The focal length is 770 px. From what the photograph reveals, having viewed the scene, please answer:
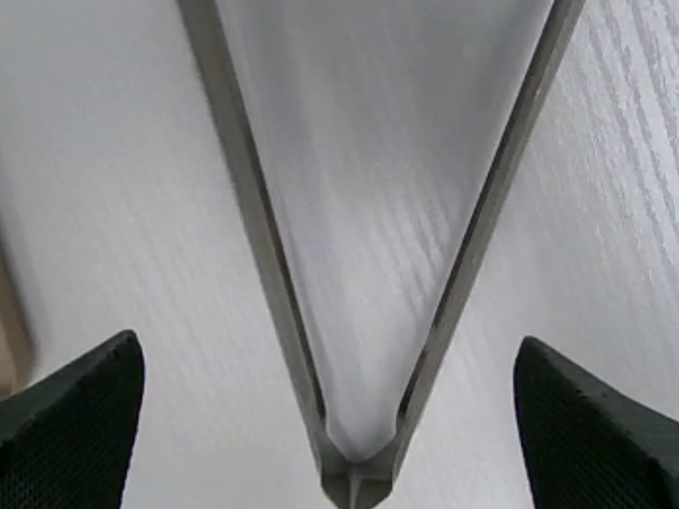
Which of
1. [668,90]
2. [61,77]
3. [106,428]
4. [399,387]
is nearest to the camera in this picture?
[106,428]

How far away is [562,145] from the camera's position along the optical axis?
0.644 ft

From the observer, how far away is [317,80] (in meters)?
0.198

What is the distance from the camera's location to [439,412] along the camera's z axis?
23.4 centimetres

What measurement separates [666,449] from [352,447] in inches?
6.38

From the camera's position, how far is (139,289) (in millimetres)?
231

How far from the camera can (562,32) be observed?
185 mm

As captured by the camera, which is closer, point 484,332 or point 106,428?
point 106,428

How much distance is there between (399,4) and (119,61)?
0.076m

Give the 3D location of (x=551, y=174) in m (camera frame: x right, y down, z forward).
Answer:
(0.055, -0.021, 0.200)

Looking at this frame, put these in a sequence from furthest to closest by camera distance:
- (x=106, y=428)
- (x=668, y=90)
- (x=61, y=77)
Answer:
(x=61, y=77) > (x=668, y=90) > (x=106, y=428)

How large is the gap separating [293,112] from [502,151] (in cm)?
5.5

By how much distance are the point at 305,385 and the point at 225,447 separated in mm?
38

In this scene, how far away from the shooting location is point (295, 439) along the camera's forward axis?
0.246 m

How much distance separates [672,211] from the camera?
19.9cm

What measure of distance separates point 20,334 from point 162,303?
0.051 meters

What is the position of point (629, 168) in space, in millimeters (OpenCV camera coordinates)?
(74, -22, 196)

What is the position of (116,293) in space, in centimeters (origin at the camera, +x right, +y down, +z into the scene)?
(-6.8, 1.2, 23.3)

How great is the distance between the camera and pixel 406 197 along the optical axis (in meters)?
0.207

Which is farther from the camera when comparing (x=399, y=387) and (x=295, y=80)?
(x=399, y=387)

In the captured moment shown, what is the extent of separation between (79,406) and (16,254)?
0.452 feet

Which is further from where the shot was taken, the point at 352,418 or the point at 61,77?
the point at 352,418

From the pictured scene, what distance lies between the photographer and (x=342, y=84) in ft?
0.649
